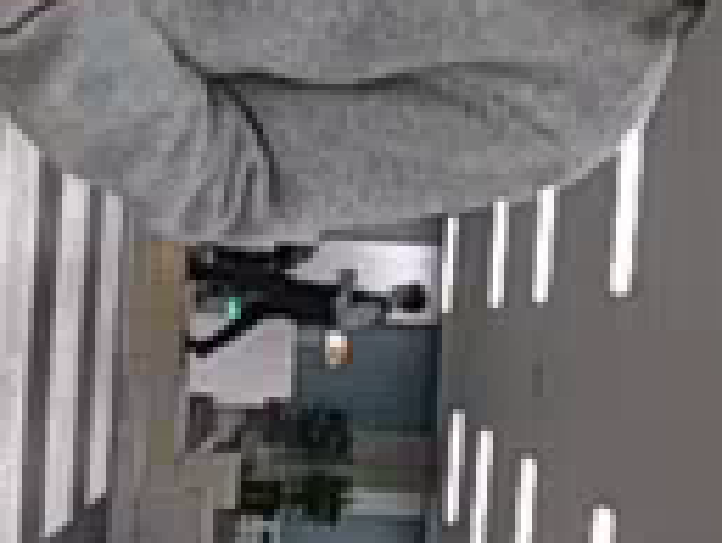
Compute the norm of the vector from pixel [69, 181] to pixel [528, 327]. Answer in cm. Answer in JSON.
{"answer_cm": 504.1}

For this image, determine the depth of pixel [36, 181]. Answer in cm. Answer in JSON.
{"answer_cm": 447.3}

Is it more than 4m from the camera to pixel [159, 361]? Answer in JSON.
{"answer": true}

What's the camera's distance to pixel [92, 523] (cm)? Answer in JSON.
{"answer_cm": 601.5}

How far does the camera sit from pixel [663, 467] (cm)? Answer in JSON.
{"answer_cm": 557.4}

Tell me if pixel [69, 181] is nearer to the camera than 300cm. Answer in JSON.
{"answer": false}

